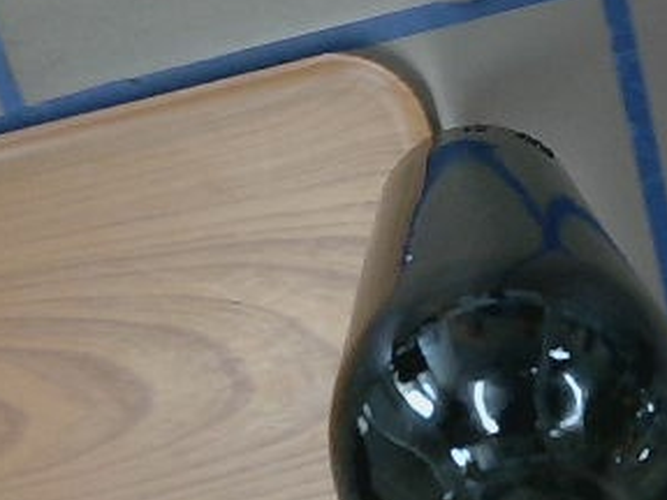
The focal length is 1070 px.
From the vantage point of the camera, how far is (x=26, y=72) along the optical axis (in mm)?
453

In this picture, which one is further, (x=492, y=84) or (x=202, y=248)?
(x=202, y=248)

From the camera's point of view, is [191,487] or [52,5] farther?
[191,487]

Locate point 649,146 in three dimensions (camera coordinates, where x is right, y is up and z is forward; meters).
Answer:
(0.126, 0.042, 0.420)

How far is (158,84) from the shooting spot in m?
0.446

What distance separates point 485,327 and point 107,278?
0.301 m

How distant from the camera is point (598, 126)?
0.422 m

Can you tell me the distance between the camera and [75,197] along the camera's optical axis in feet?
1.515

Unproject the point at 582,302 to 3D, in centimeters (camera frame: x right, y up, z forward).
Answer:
(4.6, -0.9, 19.4)

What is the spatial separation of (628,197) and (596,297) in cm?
24.2

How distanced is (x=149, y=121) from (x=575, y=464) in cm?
30.8

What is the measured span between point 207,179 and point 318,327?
0.250ft

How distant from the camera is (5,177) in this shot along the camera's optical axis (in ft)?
1.523

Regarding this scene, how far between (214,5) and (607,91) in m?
0.157

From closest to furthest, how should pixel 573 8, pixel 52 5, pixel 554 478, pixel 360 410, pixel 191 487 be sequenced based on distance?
pixel 554 478
pixel 360 410
pixel 573 8
pixel 52 5
pixel 191 487

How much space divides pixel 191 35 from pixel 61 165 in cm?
7.7

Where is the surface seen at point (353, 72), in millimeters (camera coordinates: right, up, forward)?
(8, 70, 430)

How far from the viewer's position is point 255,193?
449 millimetres

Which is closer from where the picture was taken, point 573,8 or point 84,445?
point 573,8

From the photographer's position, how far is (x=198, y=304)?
0.465 meters

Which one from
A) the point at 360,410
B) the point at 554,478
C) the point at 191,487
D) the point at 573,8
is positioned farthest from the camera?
the point at 191,487

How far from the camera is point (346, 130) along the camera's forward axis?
0.437 metres

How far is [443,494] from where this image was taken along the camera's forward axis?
0.610ft
